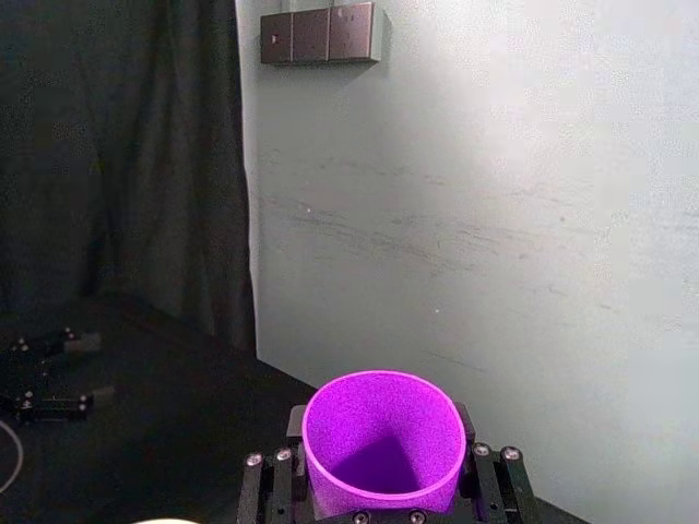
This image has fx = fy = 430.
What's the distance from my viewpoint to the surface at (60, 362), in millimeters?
The surface at (60, 362) sits about 623 millimeters away.
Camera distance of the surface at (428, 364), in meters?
0.836 meters from the camera.
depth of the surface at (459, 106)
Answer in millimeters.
It's roughly 702 millimeters from the lens.
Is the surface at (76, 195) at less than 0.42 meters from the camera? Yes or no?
No
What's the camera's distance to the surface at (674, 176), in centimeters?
The surface at (674, 176) sits about 55.7 centimeters away.
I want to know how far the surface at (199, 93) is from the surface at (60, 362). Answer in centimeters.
It comes to 58.2 centimeters.
